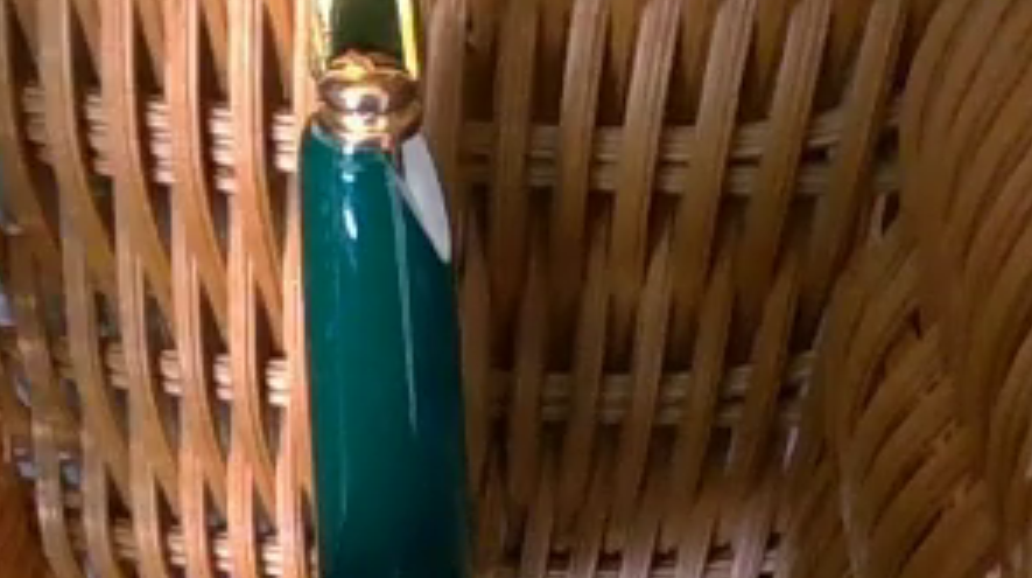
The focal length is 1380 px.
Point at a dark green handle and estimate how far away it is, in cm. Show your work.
Location: (379, 278)
Edge pixels: (312, 456), (463, 448)
Span in the image = √((463 − 312)² + (456 − 448)²) = 151 px
True span ≈ 1.3 cm
Depth = focal length × true span ÷ span in the image = 1380 × 1.3 ÷ 151 = 11.9 cm
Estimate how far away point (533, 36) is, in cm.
11.3
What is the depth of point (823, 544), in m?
0.130
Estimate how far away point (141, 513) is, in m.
0.160
